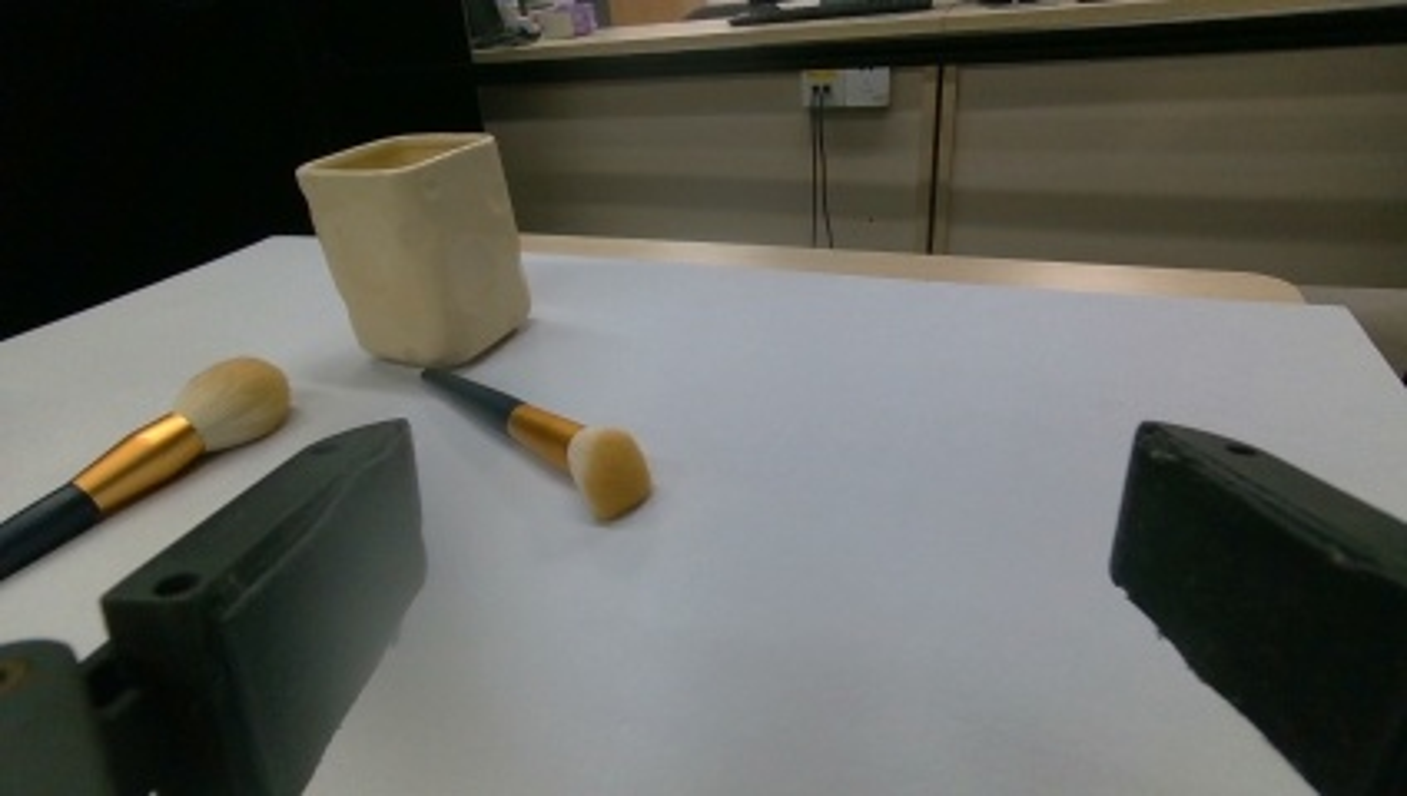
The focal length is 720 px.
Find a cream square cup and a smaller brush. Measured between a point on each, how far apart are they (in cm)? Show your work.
Cream square cup: pixel (423, 247), depth ≈ 35.2 cm
Smaller brush: pixel (539, 439), depth ≈ 29.9 cm
Offset across the image ≈ 11.4 cm
Depth offset = 35.2 - 29.9 = 5.3 cm
Distance = √(offset across the image² + depth offset²) = √(11.4² + 5.3²) = 12.6 cm
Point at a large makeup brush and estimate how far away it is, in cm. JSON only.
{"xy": [141, 449], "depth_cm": 31.0}
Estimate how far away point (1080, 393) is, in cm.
31.4
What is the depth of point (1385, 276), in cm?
126.2
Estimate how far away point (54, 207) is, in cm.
85.0
